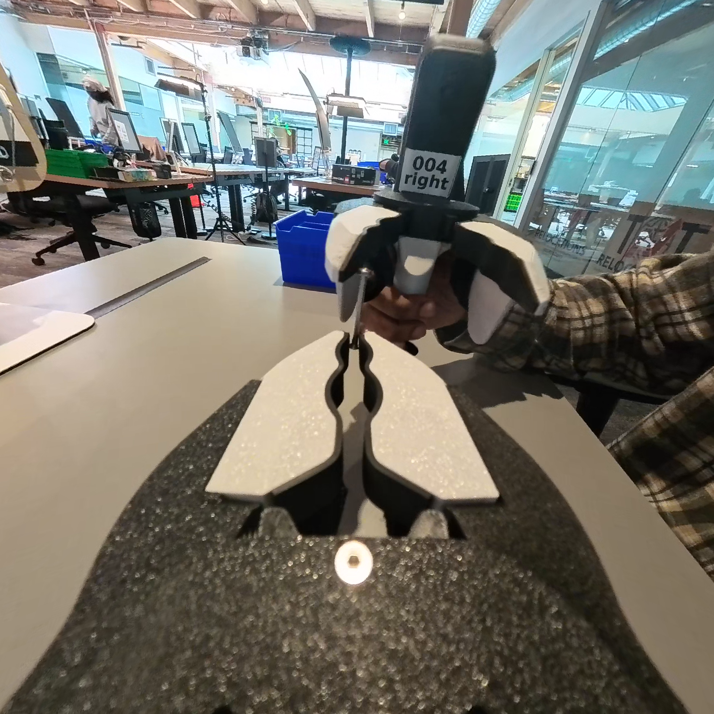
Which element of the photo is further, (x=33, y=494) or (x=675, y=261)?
(x=675, y=261)

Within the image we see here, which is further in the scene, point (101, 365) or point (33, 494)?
point (101, 365)

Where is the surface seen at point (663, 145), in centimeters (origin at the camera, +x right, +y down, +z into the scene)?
(213.8, -147.5, 208.7)

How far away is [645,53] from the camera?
2.30 metres

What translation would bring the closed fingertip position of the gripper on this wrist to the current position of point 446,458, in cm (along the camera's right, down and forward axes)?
(2.2, 3.4, -7.2)

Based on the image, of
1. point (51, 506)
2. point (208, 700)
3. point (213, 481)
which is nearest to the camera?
point (208, 700)

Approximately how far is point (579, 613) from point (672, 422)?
1.187ft

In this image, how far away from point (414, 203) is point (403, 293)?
5.8cm

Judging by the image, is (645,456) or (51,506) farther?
(645,456)

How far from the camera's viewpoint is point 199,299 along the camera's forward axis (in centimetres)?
46.6

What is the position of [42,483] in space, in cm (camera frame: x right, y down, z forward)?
(-20.8, 8.3, 19.8)

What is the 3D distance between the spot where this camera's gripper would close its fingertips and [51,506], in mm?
220

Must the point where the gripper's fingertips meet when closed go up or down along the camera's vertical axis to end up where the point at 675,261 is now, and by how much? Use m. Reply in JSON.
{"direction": "up", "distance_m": 0.091}

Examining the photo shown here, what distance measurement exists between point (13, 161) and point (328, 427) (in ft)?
1.52

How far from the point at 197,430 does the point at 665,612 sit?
26.8 centimetres

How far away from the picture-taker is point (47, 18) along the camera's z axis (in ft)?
16.22

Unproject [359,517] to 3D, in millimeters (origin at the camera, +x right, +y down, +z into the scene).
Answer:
(2, 107, 200)

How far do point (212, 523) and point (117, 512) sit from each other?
0.19 metres

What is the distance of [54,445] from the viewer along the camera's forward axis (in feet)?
0.73

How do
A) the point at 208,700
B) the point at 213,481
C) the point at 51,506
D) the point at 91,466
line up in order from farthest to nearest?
1. the point at 91,466
2. the point at 51,506
3. the point at 213,481
4. the point at 208,700

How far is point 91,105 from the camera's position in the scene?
267.1cm

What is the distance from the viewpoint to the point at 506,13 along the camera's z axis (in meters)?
4.91

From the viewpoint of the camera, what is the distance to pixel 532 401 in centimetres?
32.8

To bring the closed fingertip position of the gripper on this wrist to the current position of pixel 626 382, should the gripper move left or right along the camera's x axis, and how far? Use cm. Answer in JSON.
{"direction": "right", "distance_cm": 30.7}

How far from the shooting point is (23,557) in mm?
163

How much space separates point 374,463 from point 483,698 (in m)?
0.04

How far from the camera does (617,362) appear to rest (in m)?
0.33
